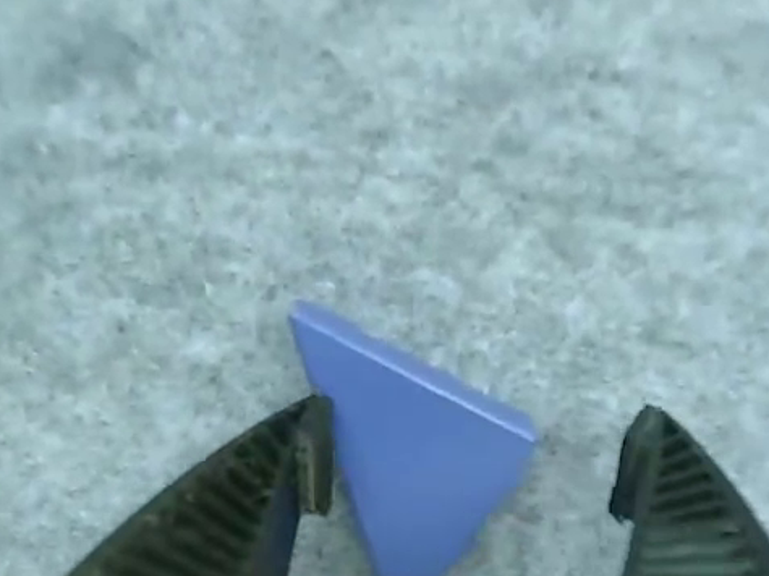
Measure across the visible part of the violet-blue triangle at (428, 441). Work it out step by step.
Real span: about 3.1 cm
Opposite edges: (340, 471), (518, 411)
Span in pixels = sqrt((518 - 340)^2 + (471 - 411)^2) = 188 px
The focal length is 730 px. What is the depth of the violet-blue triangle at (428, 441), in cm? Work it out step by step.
Distance = focal length * real span / span in pixels = 730 * 3.1 / 188 = 12.0 cm
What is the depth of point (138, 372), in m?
0.129
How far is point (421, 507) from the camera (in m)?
0.123
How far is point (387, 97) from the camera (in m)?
0.117
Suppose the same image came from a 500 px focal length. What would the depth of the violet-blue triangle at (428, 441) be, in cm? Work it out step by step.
Distance = focal length * real span / span in pixels = 500 * 3.1 / 188 = 8.2 cm
